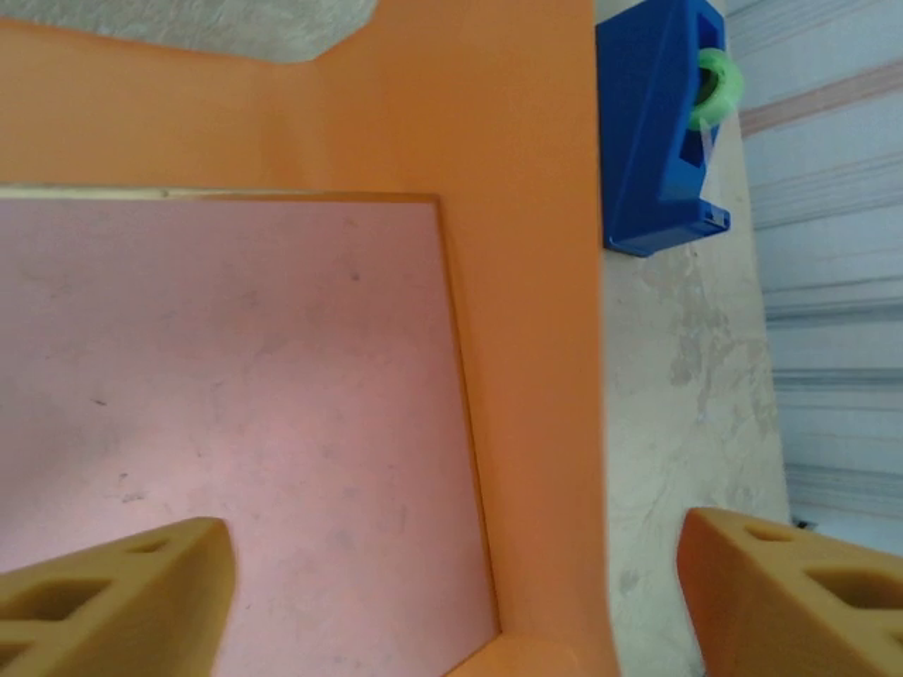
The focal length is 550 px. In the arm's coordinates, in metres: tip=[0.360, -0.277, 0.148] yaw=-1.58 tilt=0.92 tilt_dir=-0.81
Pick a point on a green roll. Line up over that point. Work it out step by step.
Green roll: at (720, 95)
Going straight down, the gripper lands at: (287, 494)
Gap right in the image ≈ 0.262 m
Gap up in the image ≈ 0.210 m
Image right, in the arm's axes = (cos(yaw), sin(yaw)) = (cos(-1.58), sin(-1.58)) = (-0.009, -1.000)
Image up, in the arm's axes = (-sin(yaw), cos(yaw)) = (1.000, -0.009)
Move = gap right × image right + gap up × image up = 0.262 × (-0.009, -1.000) + 0.210 × (1.000, -0.009) = (0.208, -0.264) m
Target = tip + move = (0.360, -0.277) + (0.208, -0.264) = (0.568, -0.541) m
Length of the move = √(0.208² + (-0.264)²) = 0.336 m
Lined up to begin with (within 0.02 m)? 0.336 ≥ 0.02, so no
